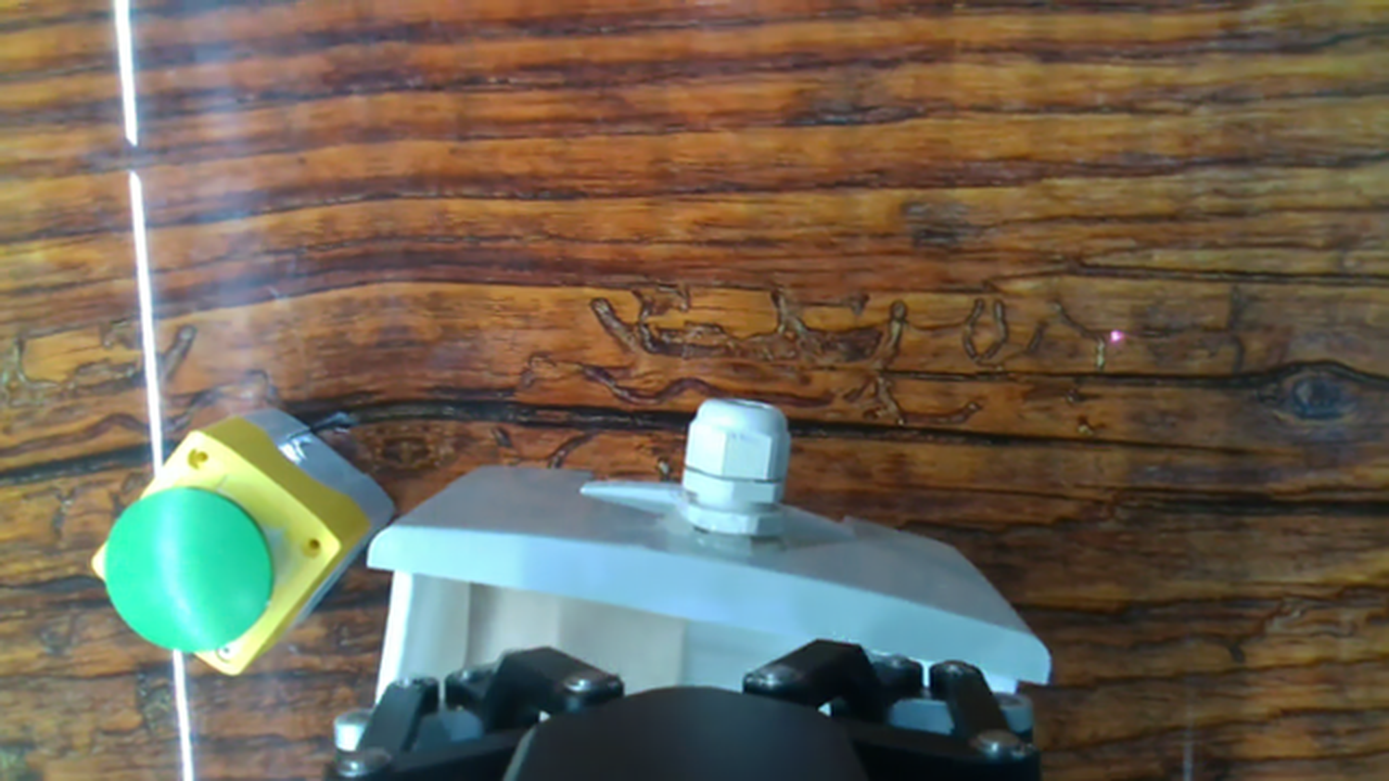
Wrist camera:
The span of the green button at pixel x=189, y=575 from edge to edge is 0.056 metres.
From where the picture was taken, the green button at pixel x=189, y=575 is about 0.344 metres away.
